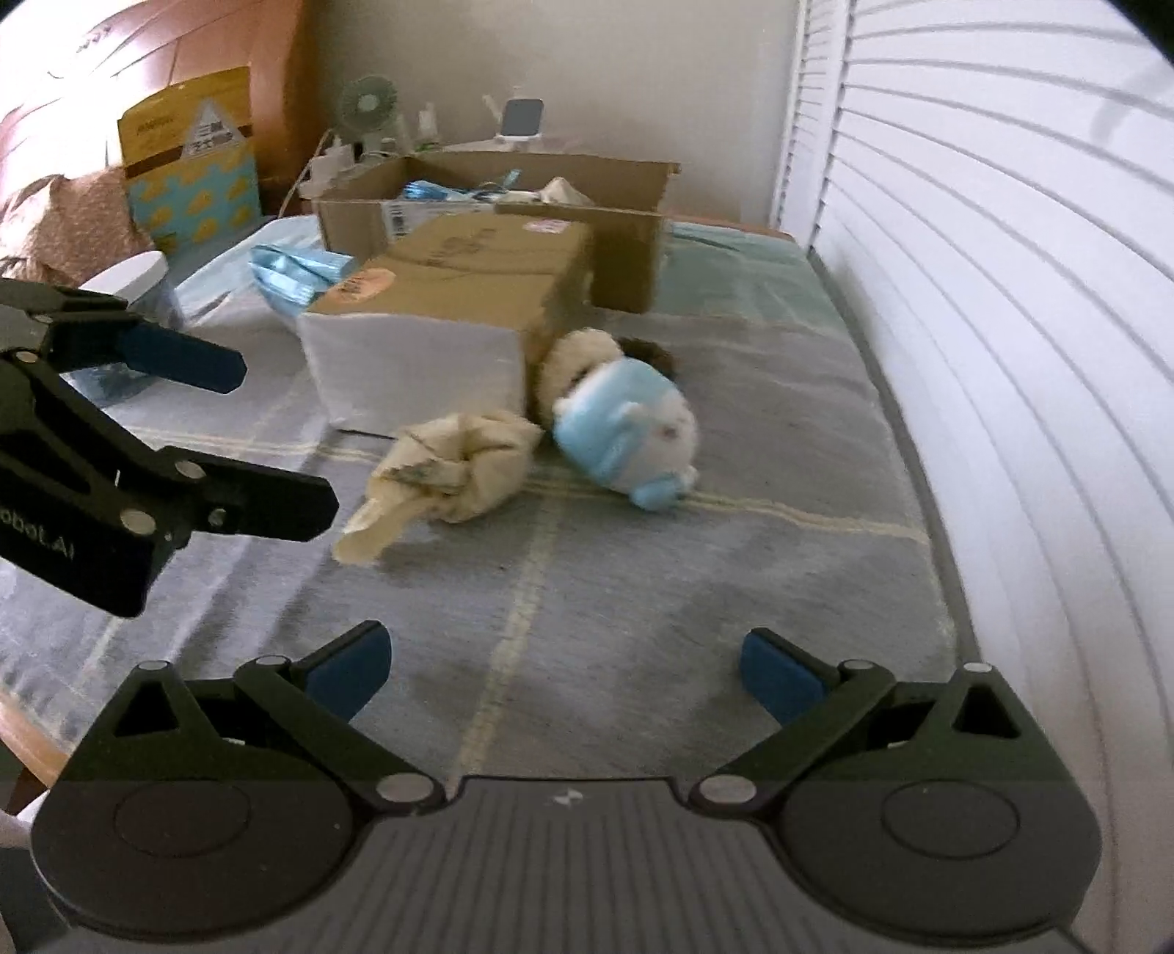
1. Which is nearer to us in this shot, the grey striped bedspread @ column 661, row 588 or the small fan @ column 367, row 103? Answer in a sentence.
Measured from the camera, the closer of the grey striped bedspread @ column 661, row 588 and the small fan @ column 367, row 103 is the grey striped bedspread.
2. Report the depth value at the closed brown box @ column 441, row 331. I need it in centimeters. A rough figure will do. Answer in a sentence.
In this image, the depth of the closed brown box @ column 441, row 331 is roughly 18 cm.
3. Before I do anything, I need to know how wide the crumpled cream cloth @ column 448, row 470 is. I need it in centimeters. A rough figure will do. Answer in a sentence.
The crumpled cream cloth @ column 448, row 470 is approximately 4 cm in width.
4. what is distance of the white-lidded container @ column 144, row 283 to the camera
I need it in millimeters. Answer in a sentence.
Seen from the camera, the white-lidded container @ column 144, row 283 lies at a depth of 240 mm.
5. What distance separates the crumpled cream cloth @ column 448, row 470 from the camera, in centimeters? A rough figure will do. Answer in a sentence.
Seen from the camera, the crumpled cream cloth @ column 448, row 470 lies at a depth of 18 cm.
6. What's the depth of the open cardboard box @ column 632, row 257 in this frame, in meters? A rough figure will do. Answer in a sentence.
The distance between the lens and the open cardboard box @ column 632, row 257 is 0.27 m.
